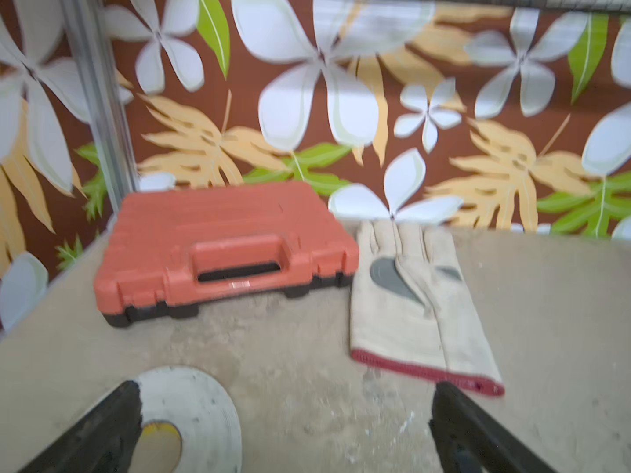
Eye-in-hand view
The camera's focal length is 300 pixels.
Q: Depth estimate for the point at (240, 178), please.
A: 50.0 cm.
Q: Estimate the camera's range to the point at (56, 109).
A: 34.3 cm.
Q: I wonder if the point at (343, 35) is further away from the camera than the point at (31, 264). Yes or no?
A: Yes.
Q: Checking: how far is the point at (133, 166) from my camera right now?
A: 47.4 cm.
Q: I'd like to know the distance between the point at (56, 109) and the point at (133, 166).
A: 13.8 cm.
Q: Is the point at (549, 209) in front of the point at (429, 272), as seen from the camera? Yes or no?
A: No.
